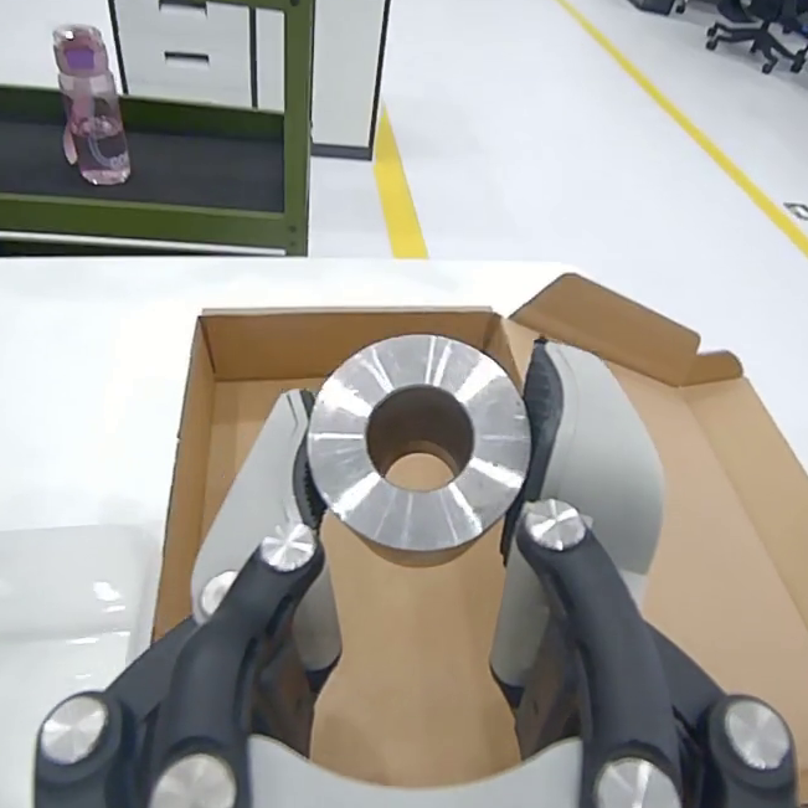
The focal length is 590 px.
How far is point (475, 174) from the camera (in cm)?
192.4
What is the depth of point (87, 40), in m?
0.776
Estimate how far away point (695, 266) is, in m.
1.774
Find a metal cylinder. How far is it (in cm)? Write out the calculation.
Location: (438, 397)
Edge pixels: (352, 529), (486, 355)
Size in pixels = sqrt((486 - 352)^2 + (529 - 355)^2) = 220 px
Real size: about 4.0 cm
Distance from the camera = focal length * real size / size in pixels = 590 * 4.0 / 220 = 10.7 cm
